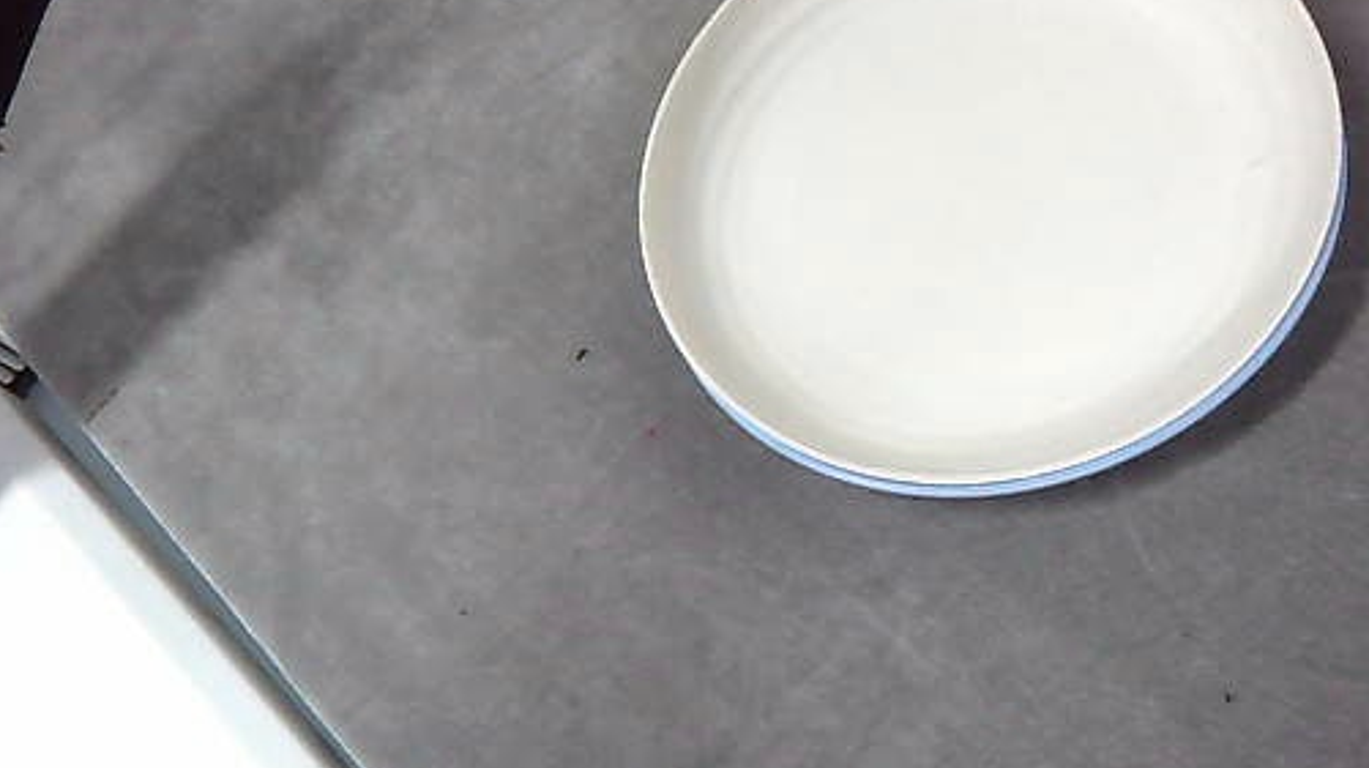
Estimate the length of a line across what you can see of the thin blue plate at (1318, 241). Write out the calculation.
Real size ≈ 20.6 cm
Edge pixels: (640, 184), (1345, 184)
Apparent size = 1345 - 640 = 705 px
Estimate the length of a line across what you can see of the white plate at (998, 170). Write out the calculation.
Real size ≈ 20.6 cm
Edge pixels: (640, 184), (1345, 184)
Apparent size = 1345 - 640 = 705 px
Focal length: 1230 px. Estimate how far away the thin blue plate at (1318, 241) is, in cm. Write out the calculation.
Depth = focal length * real size / apparent size = 1230 * 20.6 / 705 = 35.9 cm
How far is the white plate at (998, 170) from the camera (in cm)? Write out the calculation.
Depth = focal length * real size / apparent size = 1230 * 20.6 / 705 = 35.9 cm
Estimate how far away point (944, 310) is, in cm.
38.3
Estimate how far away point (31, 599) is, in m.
0.473
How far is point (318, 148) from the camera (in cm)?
51.0
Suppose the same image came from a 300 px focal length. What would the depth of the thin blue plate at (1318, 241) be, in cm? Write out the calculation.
Depth = focal length * real size / apparent size = 300 * 20.6 / 705 = 8.8 cm
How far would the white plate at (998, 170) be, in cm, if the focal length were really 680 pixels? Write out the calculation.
Depth = focal length * real size / apparent size = 680 * 20.6 / 705 = 19.9 cm
